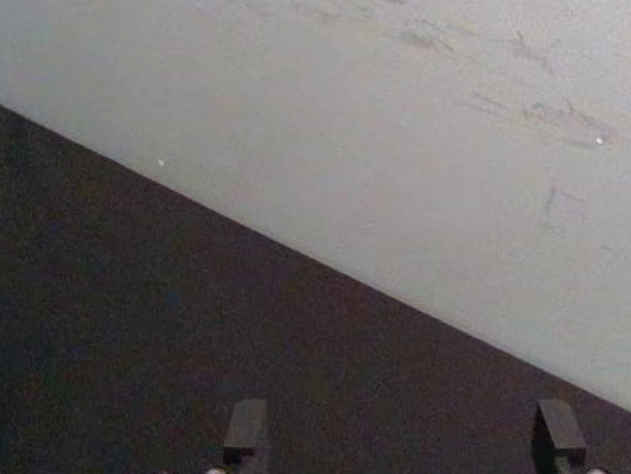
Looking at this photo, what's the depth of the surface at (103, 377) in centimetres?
32.6
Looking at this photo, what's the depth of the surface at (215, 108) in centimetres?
45.3
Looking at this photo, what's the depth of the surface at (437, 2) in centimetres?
37.3
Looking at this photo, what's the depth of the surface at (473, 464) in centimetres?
34.5
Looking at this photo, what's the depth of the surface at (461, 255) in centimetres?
42.9
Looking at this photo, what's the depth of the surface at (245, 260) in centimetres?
43.0
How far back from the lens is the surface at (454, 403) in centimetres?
37.7
